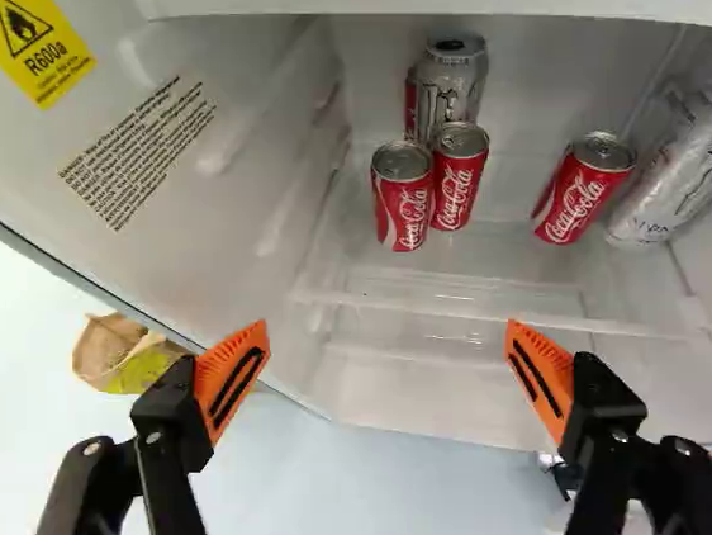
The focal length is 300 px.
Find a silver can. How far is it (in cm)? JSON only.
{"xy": [451, 71], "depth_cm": 26.4}
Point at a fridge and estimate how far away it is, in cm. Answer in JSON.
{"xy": [184, 173], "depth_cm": 15.6}
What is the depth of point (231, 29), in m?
0.177
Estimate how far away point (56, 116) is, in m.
0.098
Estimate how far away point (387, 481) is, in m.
0.546
